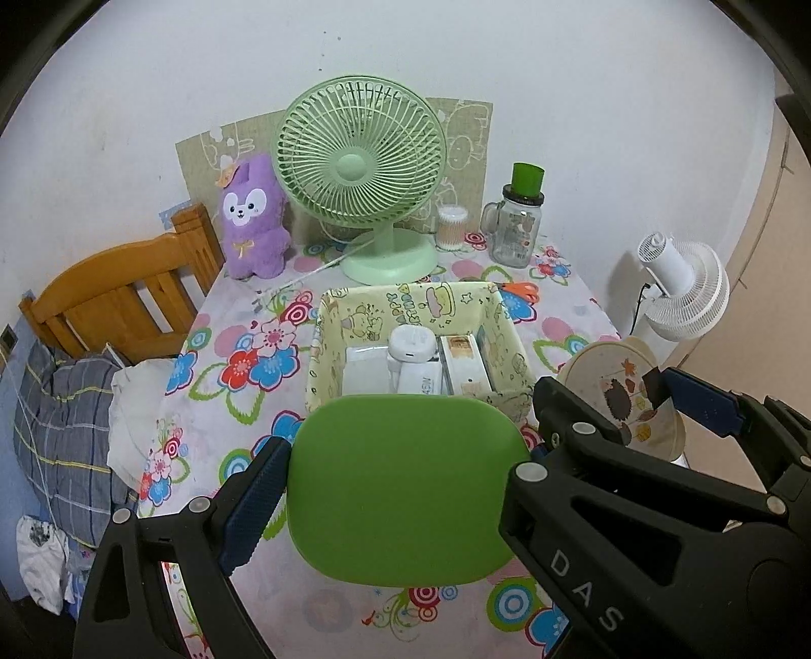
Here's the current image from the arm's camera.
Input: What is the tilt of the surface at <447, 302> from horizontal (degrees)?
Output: 81
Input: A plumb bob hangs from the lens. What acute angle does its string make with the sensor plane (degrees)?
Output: 46
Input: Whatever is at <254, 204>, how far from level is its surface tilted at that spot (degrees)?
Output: 57
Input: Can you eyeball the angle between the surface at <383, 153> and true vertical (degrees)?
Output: 5
